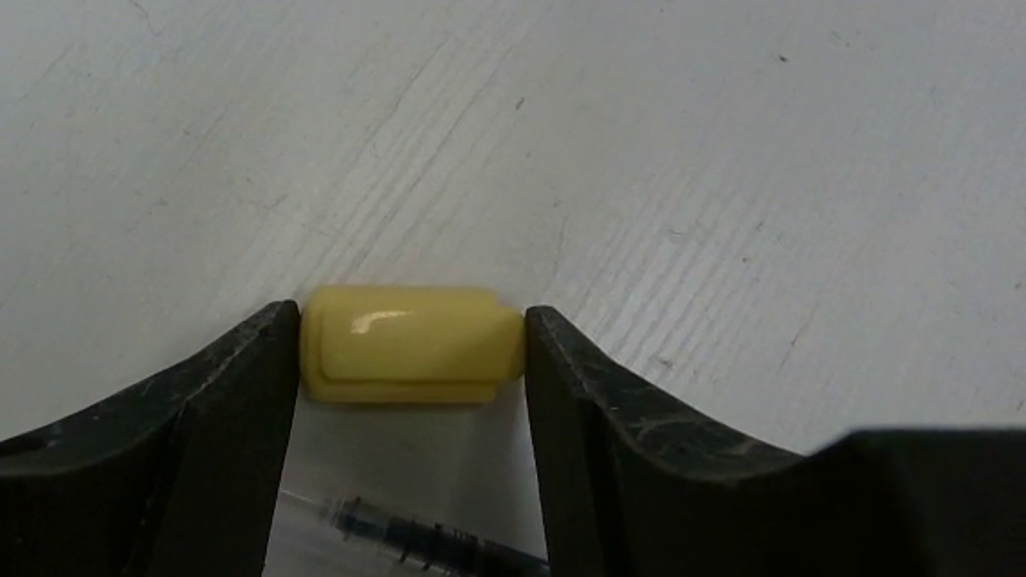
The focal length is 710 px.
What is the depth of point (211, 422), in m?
0.09
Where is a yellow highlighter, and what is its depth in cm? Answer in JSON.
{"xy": [379, 343], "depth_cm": 13.7}
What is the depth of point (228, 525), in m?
0.10
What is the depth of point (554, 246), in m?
0.16
